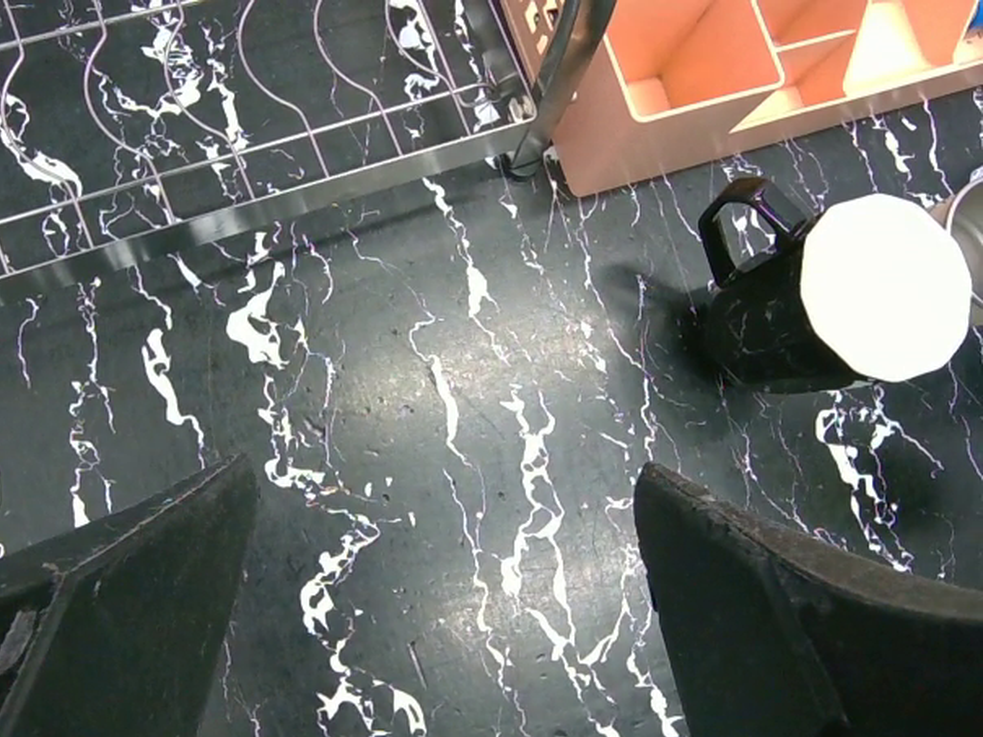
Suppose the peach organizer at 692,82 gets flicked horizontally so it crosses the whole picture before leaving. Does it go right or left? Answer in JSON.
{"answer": "left"}
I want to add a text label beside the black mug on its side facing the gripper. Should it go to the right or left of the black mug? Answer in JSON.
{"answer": "left"}
